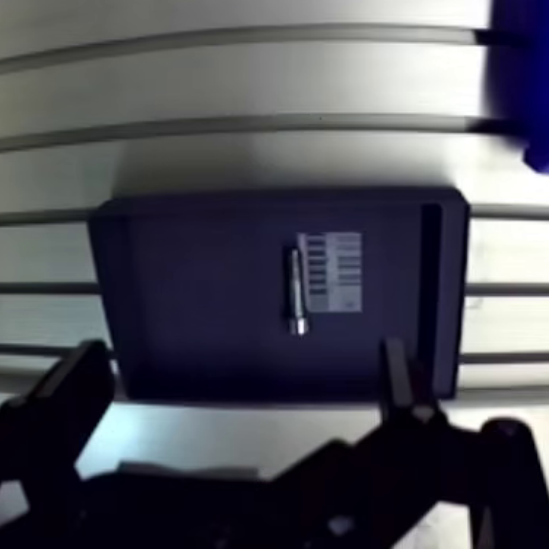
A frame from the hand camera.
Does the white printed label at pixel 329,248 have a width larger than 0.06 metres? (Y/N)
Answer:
N
